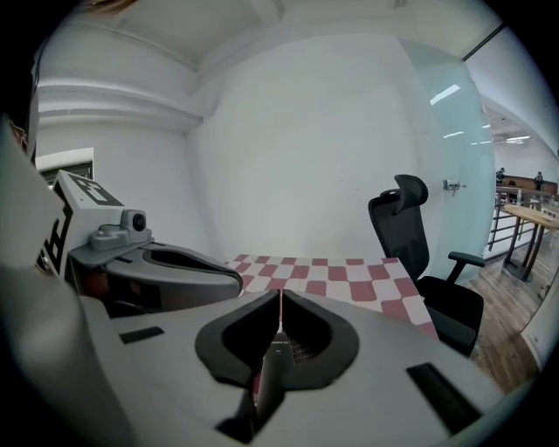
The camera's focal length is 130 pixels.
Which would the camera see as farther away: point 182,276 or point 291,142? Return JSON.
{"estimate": "point 291,142"}
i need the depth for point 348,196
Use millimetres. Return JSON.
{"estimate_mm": 924}
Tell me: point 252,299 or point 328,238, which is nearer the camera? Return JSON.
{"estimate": "point 252,299"}
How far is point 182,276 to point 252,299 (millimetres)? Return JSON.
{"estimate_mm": 53}
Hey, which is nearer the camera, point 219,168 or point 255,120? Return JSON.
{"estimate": "point 255,120"}
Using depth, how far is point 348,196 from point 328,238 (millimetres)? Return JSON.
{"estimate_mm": 376}
